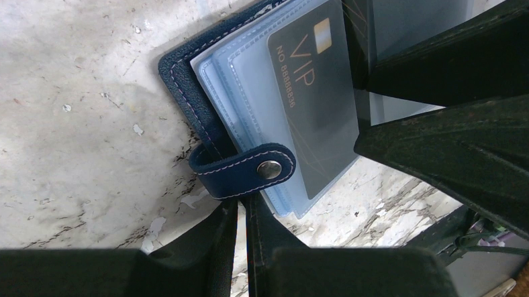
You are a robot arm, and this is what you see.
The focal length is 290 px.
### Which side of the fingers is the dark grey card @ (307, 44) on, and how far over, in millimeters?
right by 28

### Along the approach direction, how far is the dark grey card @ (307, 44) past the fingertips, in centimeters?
2.9

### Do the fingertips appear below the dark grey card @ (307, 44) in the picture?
yes

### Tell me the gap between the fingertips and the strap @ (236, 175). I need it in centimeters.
3.5

